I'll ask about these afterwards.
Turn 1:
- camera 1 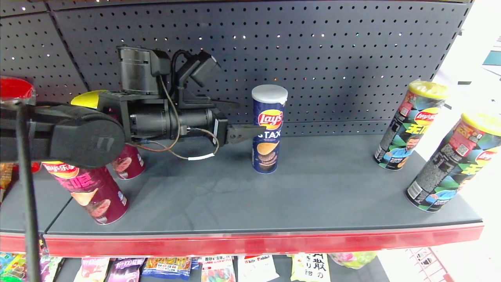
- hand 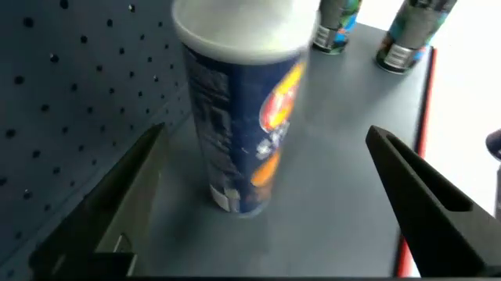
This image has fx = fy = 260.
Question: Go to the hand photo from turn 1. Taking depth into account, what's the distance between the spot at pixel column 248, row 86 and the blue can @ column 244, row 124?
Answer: 1.2 inches

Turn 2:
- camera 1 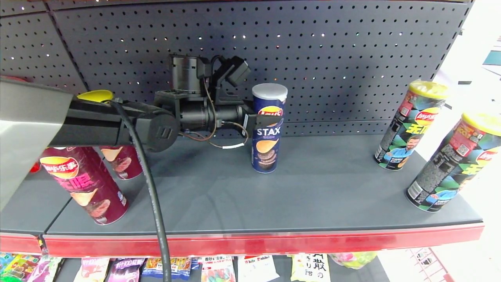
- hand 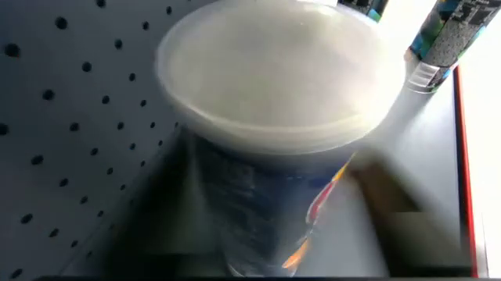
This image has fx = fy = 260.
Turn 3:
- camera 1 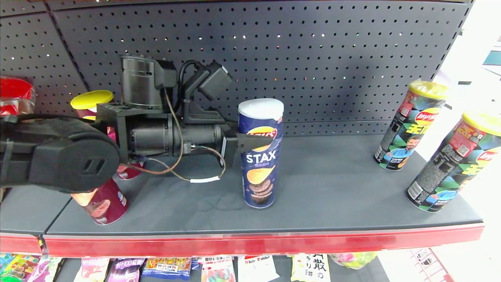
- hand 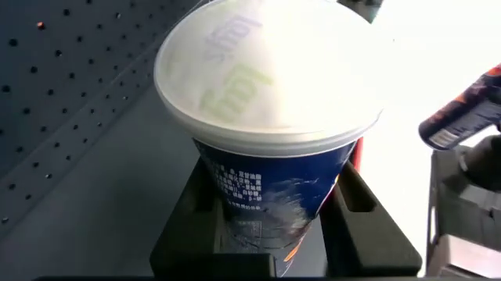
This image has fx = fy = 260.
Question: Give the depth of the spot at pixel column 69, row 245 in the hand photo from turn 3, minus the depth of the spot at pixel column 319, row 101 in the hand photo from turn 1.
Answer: -5.4 inches

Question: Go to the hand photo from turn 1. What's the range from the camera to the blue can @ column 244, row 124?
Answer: 6.3 inches

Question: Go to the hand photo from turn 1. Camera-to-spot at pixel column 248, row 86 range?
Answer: 5.4 inches

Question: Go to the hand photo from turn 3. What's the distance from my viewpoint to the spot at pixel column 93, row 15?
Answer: 10.1 inches

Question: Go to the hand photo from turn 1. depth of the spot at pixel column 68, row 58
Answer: 7.5 inches

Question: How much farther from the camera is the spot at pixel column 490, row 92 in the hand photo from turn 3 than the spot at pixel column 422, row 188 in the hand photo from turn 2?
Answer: 2.7 inches

